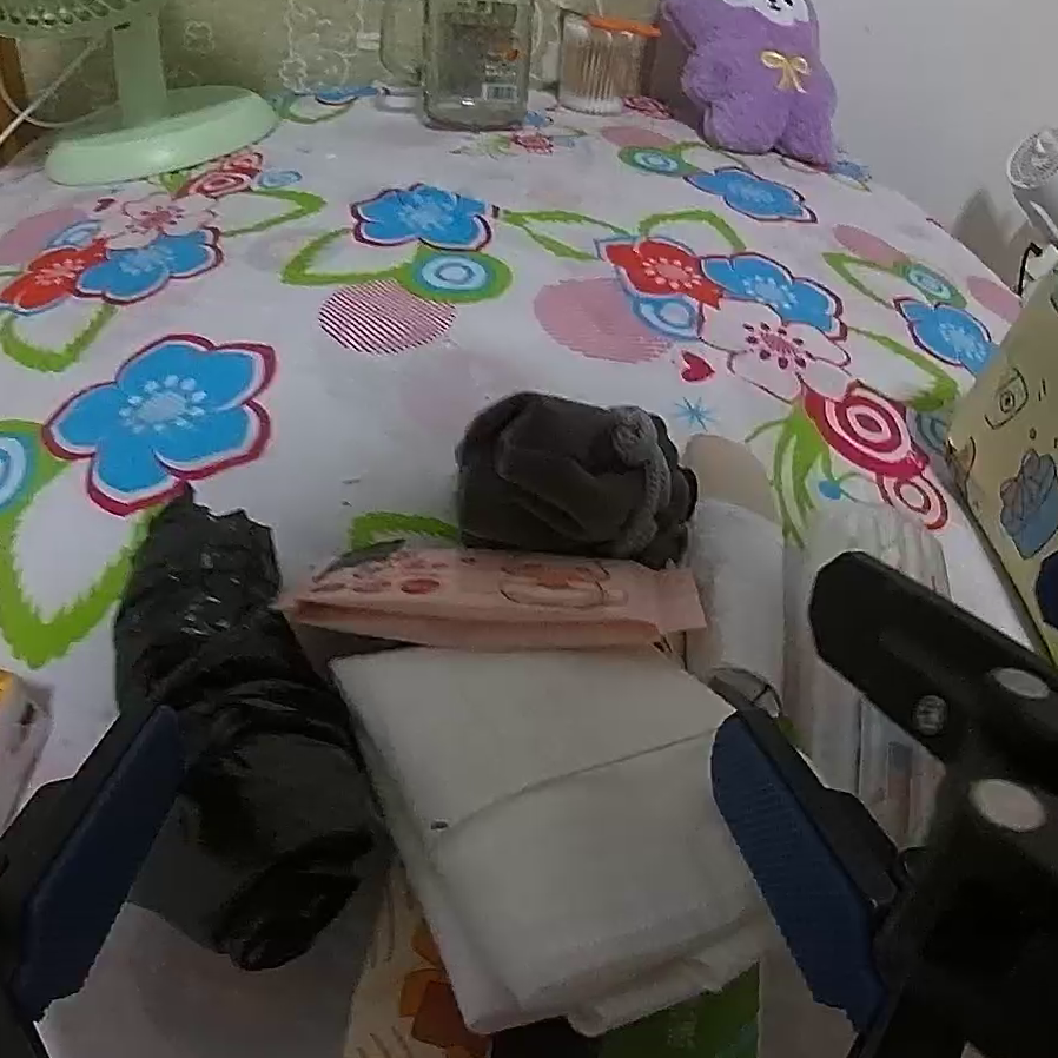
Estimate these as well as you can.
the on-screen vertical direction for getting the cotton-swab cup to the white folded pack located at (554, 817) is down
In the frame, the pink pack located at (506, 599) relative to the purple plush is on the left.
the on-screen vertical direction for getting the green tissue box located at (554, 1052) to the grey sock ball is up
